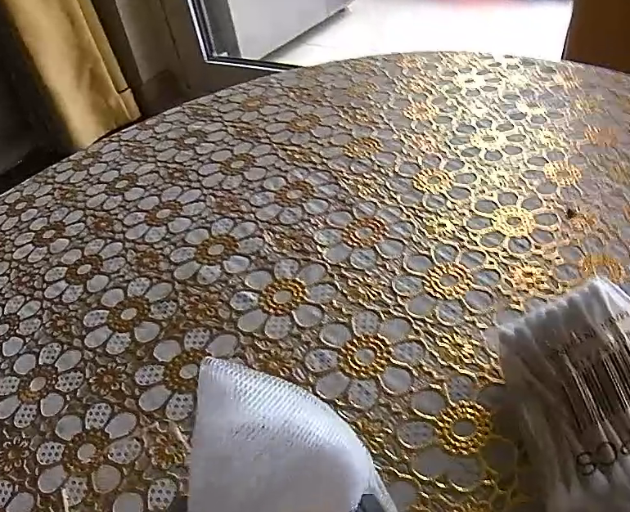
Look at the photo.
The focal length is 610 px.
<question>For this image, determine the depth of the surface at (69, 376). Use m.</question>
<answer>~0.230 metres</answer>
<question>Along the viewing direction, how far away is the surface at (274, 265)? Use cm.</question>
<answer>~26.0 centimetres</answer>
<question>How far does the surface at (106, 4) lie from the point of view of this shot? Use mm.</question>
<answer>~1217 millimetres</answer>
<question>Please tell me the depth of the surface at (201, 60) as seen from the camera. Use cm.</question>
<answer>~133.0 centimetres</answer>
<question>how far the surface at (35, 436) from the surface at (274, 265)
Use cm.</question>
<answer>~12.0 centimetres</answer>
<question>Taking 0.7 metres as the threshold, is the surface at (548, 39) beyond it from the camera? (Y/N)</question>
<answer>Y</answer>
